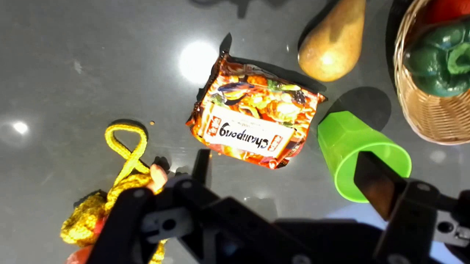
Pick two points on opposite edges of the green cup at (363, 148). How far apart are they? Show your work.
Physical size ≈ 7.4 cm
Opposite edges: (329, 170), (384, 135)
Size in pixels = √((384 - 329)² + (170 - 135)²) = 65 px
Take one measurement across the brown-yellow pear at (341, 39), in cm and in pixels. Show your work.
Physical size ≈ 6.2 cm
Opposite edges: (306, 36), (361, 42)
Size in pixels = √((361 - 306)² + (42 - 36)²) = 55 px
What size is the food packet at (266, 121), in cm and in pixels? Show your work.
Physical size ≈ 15.5 cm
Opposite edges: (204, 94), (305, 139)
Size in pixels = √((305 - 204)² + (139 - 94)²) = 111 px
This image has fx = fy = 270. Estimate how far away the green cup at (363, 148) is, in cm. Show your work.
Depth = focal length × physical size / size in pixels = 270 × 7.4 / 65 = 30.7 cm
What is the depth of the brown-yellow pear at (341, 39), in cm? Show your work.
Depth = focal length × physical size / size in pixels = 270 × 6.2 / 55 = 30.4 cm
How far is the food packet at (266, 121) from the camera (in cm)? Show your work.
Depth = focal length × physical size / size in pixels = 270 × 15.5 / 111 = 37.7 cm
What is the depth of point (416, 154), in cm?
44.3
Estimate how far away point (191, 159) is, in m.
0.437
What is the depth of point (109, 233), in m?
0.086
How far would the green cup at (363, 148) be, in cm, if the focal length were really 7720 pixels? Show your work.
Depth = focal length × physical size / size in pixels = 7720 × 7.4 / 65 = 878.9 cm
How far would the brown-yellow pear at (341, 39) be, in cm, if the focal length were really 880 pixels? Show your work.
Depth = focal length × physical size / size in pixels = 880 × 6.2 / 55 = 99.2 cm
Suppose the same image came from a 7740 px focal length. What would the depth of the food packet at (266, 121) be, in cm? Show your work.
Depth = focal length × physical size / size in pixels = 7740 × 15.5 / 111 = 1080.8 cm
